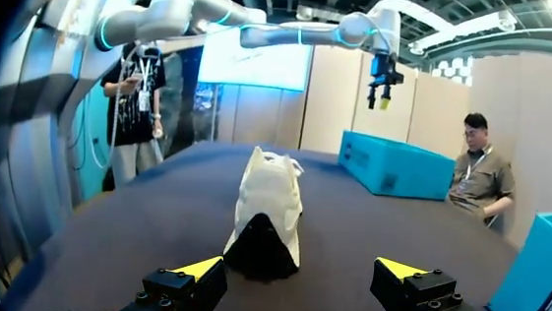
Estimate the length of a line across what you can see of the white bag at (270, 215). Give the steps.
True span ~ 6.8 cm
Edges: (235, 207), (298, 223)
Span in the image = sqrt((298 - 235)**2 + (223 - 207)**2) = 65 px
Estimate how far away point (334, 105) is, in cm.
209.7
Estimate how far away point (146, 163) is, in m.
1.116
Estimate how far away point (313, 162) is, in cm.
80.1
